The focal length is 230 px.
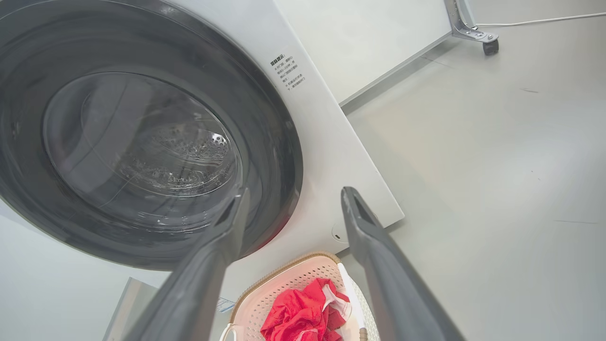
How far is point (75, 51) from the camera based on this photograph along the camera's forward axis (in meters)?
0.263

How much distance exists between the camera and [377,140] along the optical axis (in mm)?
842

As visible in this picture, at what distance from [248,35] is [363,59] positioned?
0.708 meters

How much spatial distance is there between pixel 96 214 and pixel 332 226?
0.465 metres

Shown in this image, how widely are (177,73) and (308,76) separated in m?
0.178

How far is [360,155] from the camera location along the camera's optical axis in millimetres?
438

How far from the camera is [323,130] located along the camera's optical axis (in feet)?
1.296

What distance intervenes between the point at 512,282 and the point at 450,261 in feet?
0.338

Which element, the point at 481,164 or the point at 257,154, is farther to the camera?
the point at 481,164

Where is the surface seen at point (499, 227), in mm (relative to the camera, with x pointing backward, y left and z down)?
(-451, -389, 76)

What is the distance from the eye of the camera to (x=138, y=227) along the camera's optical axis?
1.501ft

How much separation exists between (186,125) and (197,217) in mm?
186

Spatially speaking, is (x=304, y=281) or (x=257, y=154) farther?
(x=304, y=281)

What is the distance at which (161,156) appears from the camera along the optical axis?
41.6cm

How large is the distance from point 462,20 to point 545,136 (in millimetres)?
615

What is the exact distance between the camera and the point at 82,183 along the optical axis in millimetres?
393

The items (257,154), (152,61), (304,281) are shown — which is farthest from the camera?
(304,281)

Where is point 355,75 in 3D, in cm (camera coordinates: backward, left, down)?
(-90.2, -20.5, -44.1)

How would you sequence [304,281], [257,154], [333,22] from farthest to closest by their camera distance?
[333,22] > [304,281] > [257,154]

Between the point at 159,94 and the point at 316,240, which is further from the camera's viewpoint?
the point at 316,240

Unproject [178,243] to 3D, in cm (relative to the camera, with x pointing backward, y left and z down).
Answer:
(-47.2, 25.3, 11.2)

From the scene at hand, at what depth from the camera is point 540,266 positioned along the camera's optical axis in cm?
37.5

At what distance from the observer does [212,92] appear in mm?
321
